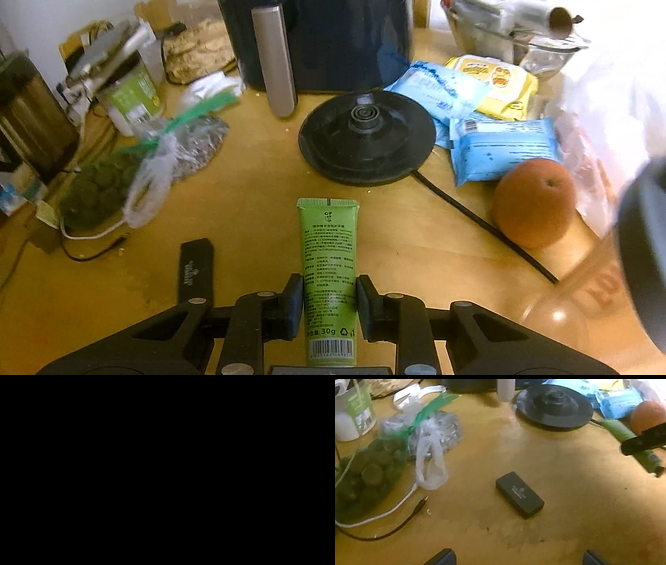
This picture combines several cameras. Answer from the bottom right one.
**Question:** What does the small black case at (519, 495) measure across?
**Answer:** about 1.5 in

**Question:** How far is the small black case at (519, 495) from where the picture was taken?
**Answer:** about 14.0 in

